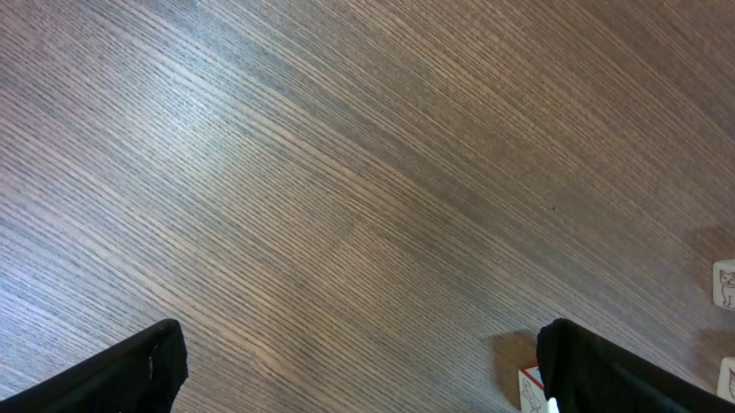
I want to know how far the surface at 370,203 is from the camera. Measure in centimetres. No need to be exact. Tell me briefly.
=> From the viewpoint of this photo, the surface at 370,203 is 21 cm away.
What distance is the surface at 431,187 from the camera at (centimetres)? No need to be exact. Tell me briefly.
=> From the viewpoint of this photo, the surface at 431,187 is 21 cm away.
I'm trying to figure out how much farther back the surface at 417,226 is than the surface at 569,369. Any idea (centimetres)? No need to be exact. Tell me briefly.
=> With the surface at 569,369 set to zero depth, the surface at 417,226 sits at 12 cm.
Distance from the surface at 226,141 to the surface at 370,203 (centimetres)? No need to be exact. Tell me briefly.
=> The real-world distance between the surface at 370,203 and the surface at 226,141 is approximately 8 cm.
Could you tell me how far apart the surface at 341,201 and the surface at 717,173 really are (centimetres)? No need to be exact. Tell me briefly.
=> The Euclidean distance from the surface at 341,201 to the surface at 717,173 measures 24 cm.
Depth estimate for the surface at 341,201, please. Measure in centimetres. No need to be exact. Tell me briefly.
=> Along the camera's viewing axis, the surface at 341,201 is 20 cm out.
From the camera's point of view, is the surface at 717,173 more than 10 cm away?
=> yes
